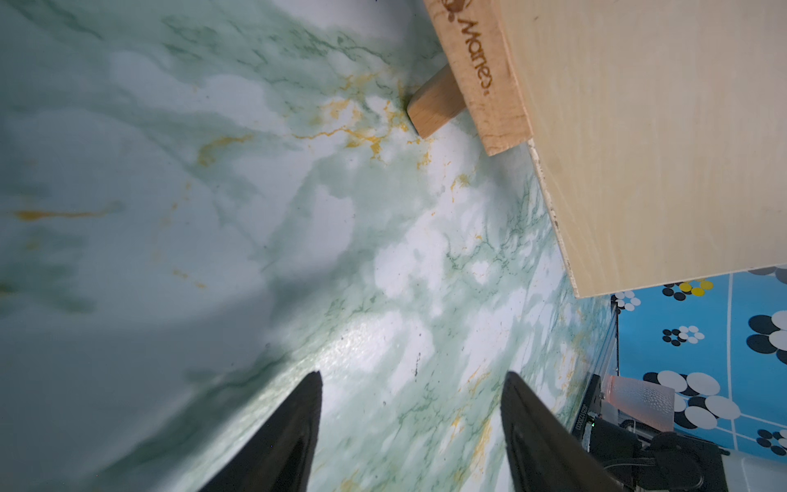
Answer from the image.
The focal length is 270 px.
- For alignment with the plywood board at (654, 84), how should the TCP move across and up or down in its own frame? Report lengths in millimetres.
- 100 mm right, 87 mm up.
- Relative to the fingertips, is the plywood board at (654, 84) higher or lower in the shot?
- Higher.
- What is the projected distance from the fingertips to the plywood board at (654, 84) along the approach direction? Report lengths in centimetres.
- 6.2 cm.
